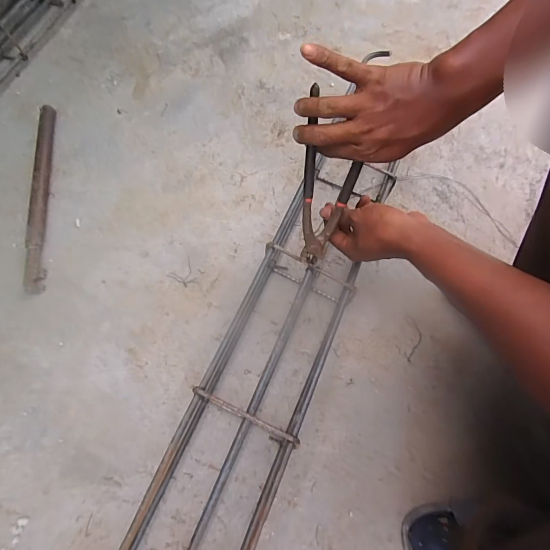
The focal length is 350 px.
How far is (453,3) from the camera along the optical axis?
872 millimetres

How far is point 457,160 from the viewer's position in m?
0.698

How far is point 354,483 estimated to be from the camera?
0.471 m

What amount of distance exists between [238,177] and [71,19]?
0.647 metres

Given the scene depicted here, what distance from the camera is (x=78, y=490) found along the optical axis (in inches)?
18.32

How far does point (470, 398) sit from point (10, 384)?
69.2 cm

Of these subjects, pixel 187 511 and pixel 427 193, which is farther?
pixel 427 193

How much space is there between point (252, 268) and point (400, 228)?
0.267 meters

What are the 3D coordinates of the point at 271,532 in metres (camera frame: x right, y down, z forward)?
(-0.005, 0.335, 0.451)

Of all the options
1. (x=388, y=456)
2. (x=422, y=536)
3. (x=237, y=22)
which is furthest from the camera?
(x=237, y=22)

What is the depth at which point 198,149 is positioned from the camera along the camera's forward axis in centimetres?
69.2

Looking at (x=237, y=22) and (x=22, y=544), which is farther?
(x=237, y=22)

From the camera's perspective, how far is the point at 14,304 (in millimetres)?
567

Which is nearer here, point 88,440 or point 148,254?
point 88,440

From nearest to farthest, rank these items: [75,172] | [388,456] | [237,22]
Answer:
[388,456]
[75,172]
[237,22]

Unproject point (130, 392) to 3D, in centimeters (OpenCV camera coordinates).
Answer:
(-21.4, 17.4, 51.3)

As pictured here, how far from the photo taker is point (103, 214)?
0.634 m

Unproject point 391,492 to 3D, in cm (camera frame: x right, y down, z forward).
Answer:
(15.7, 29.3, 46.7)

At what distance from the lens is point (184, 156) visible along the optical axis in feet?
2.254

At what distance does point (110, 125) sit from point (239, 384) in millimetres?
598

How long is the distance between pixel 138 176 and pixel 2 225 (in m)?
0.255

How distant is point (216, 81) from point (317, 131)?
51.8 cm

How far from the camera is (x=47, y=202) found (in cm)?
64.0
